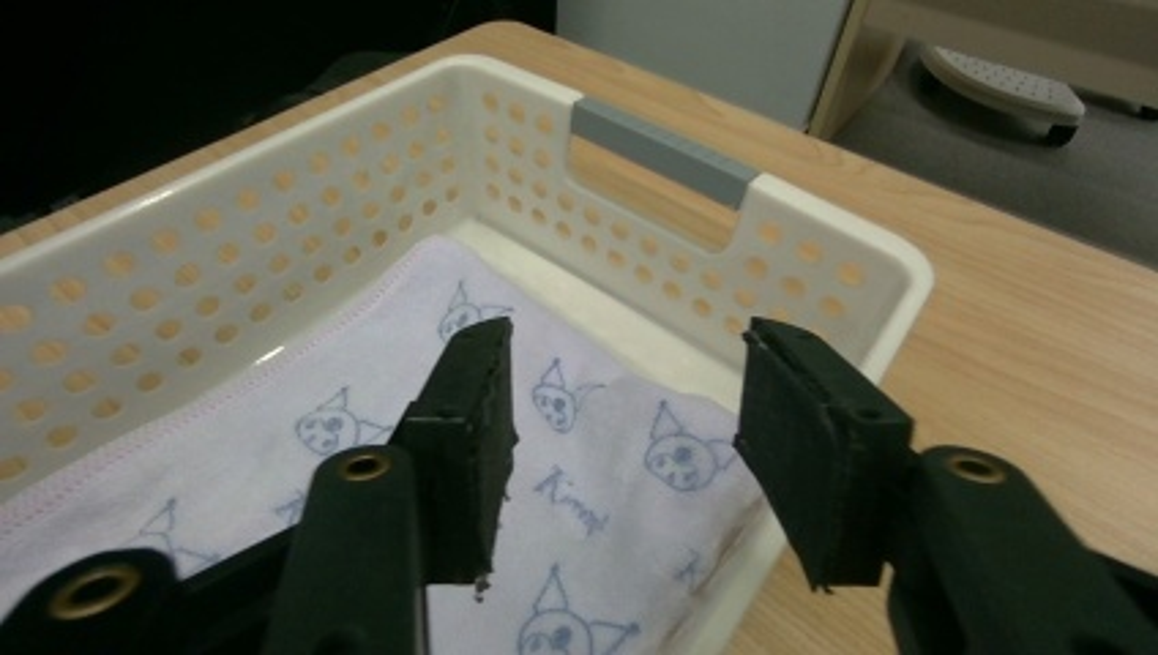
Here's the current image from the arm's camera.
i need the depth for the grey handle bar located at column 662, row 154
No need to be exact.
That's 22 centimetres.
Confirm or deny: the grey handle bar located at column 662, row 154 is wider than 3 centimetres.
No.
